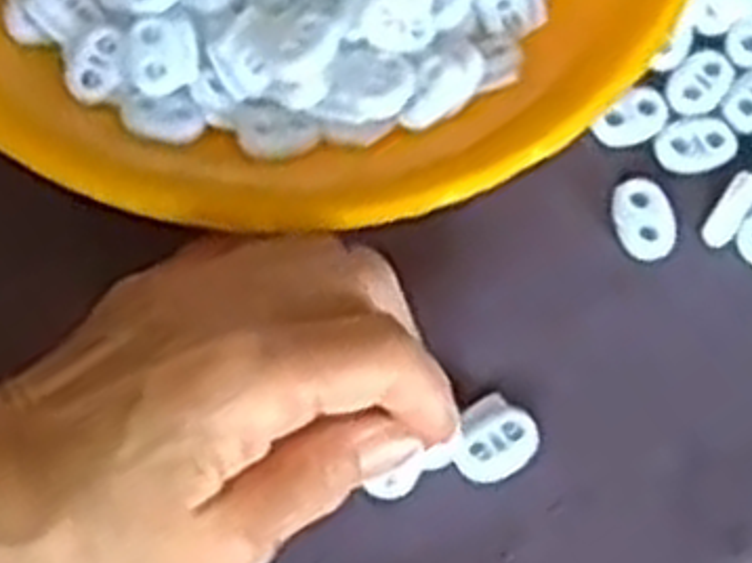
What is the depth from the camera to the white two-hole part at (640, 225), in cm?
42.4
